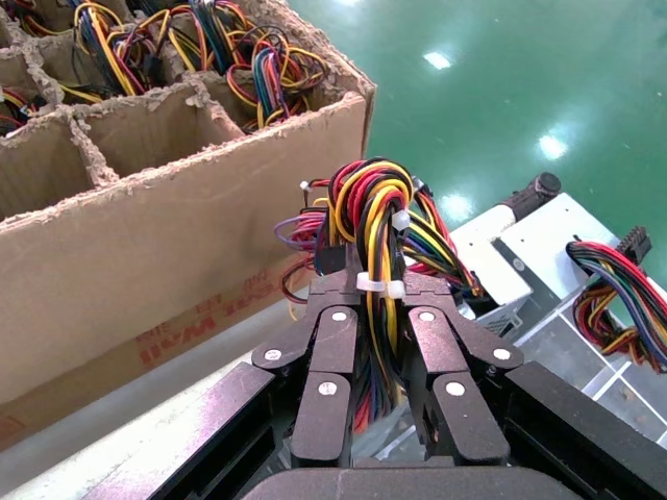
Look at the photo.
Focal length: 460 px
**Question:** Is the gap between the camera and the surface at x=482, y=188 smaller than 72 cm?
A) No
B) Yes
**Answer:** A

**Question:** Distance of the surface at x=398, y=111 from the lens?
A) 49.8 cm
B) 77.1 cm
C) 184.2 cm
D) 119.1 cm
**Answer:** C

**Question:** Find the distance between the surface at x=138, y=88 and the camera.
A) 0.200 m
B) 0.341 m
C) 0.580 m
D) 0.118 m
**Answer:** B

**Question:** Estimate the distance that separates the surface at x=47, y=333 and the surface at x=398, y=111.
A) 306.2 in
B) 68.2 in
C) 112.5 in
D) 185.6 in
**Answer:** B

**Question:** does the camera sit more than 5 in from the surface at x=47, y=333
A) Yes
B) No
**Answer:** A

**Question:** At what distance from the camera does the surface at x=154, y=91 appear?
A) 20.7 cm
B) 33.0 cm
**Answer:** B

